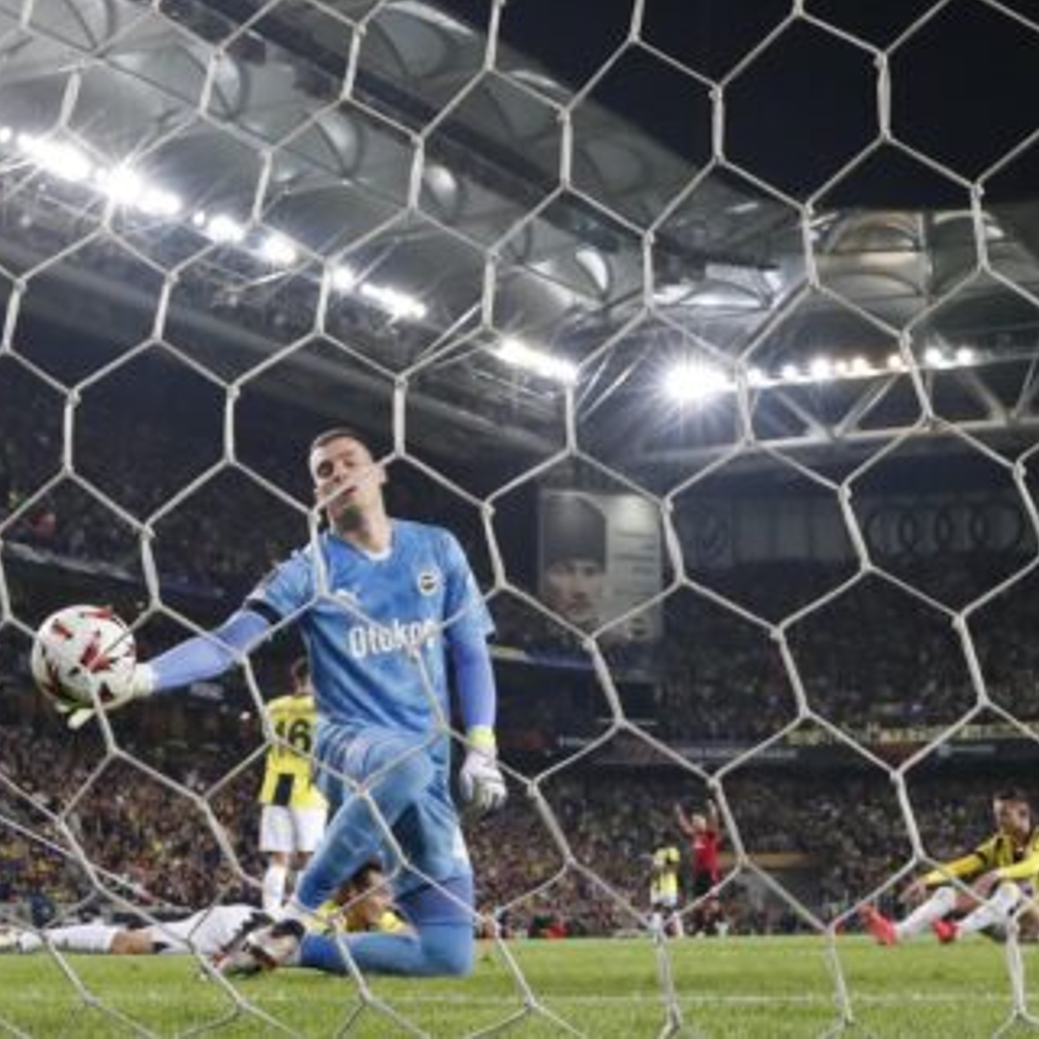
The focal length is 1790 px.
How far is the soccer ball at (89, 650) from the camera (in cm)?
351.8
